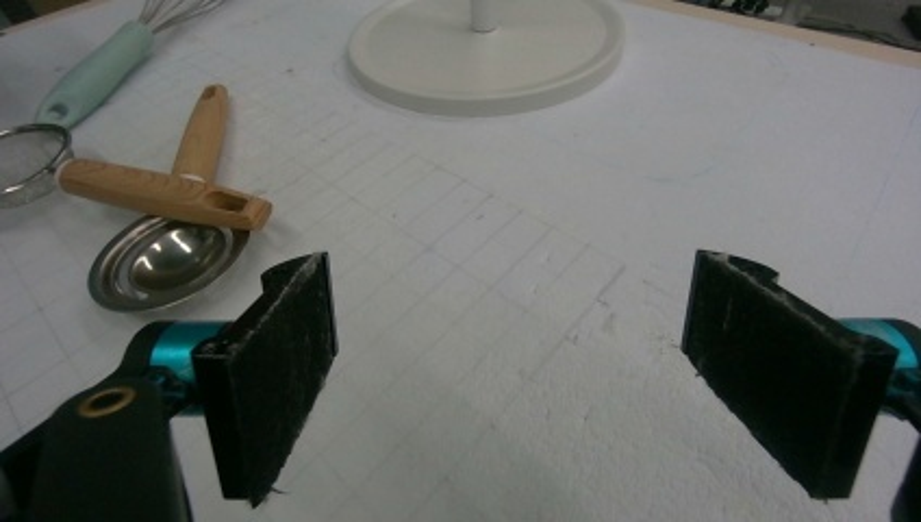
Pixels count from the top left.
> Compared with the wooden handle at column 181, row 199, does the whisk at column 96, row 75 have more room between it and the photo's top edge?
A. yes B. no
B.
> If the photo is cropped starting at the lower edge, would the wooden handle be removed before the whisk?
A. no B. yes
B.
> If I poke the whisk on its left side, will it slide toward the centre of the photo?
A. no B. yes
B.
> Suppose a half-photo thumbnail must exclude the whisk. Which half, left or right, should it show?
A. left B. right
B.
